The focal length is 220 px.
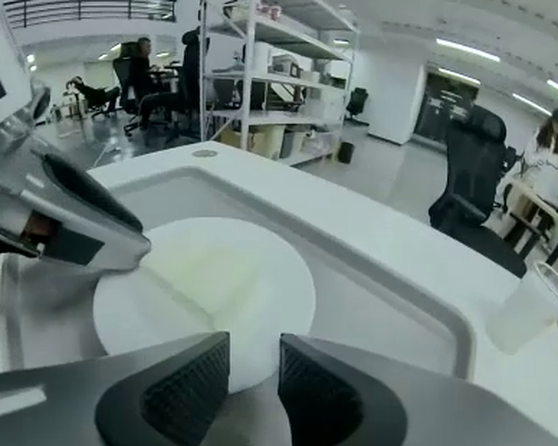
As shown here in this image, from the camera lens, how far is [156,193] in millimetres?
231

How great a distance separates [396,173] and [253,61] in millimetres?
2680

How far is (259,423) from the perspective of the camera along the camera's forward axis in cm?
7.9

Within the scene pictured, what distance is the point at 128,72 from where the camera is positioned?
2.005 metres

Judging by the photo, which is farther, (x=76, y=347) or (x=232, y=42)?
(x=232, y=42)

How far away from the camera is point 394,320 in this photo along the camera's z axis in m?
0.133

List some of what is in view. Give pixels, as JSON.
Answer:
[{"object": "plate", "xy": [226, 289]}]

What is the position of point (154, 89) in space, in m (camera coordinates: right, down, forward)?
(-1.502, -1.687, 2.216)

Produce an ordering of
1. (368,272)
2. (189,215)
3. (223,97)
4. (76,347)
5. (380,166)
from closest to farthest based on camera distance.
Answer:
(76,347), (368,272), (189,215), (223,97), (380,166)

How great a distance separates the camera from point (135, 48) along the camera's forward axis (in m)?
1.880

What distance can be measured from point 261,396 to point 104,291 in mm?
113

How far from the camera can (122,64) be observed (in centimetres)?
195.5

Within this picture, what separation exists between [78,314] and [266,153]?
1.954m

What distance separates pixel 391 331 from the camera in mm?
126

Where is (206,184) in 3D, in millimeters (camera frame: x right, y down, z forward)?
(-89, -48, 256)

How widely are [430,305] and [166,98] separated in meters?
2.330

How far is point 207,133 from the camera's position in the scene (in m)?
1.854

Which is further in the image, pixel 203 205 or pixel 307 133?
pixel 307 133
